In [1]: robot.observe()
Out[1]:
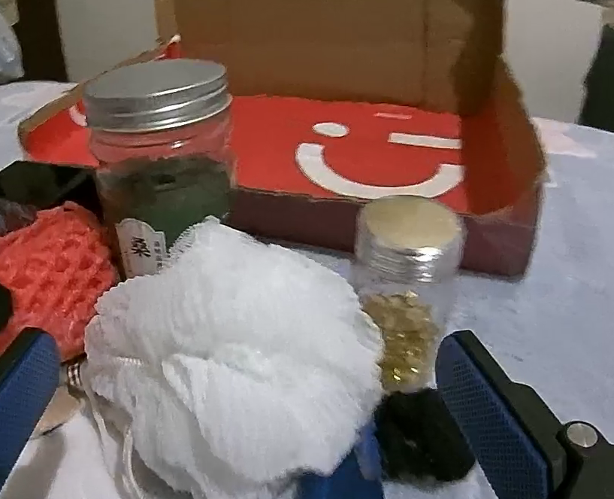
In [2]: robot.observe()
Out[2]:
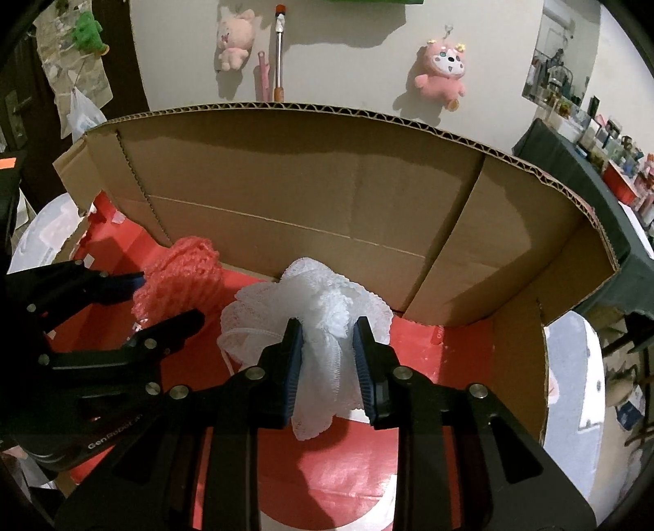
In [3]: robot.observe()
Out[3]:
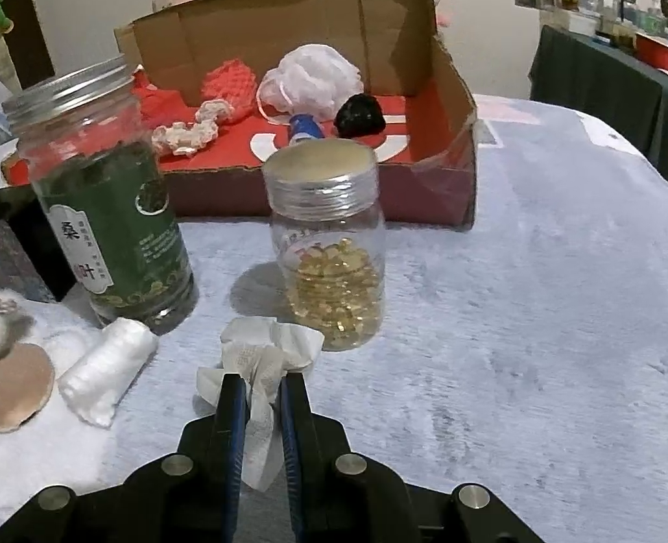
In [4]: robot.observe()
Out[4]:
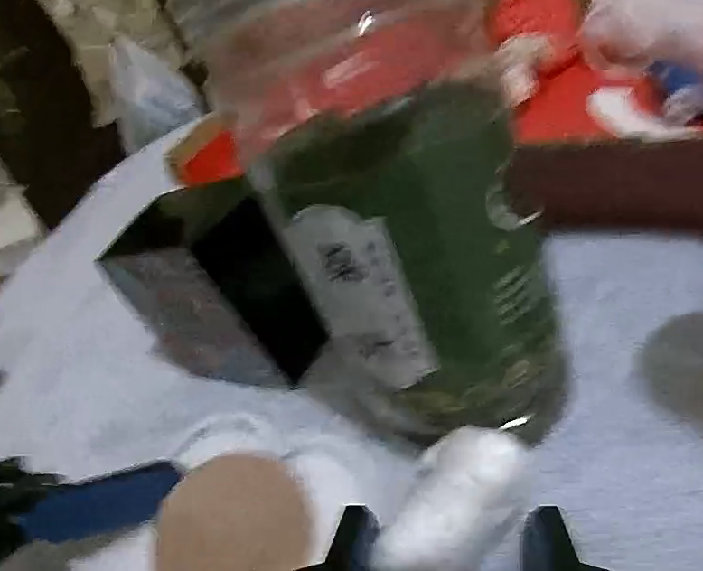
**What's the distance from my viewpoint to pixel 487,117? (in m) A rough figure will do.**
0.10

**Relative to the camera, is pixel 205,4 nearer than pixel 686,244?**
yep

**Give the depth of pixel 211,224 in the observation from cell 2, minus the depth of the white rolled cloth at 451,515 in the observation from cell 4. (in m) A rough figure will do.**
0.06

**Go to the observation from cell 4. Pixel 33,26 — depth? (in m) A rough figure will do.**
1.06

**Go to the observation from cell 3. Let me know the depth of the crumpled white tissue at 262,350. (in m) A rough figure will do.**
0.13

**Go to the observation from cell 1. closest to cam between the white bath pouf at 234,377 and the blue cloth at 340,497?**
white bath pouf

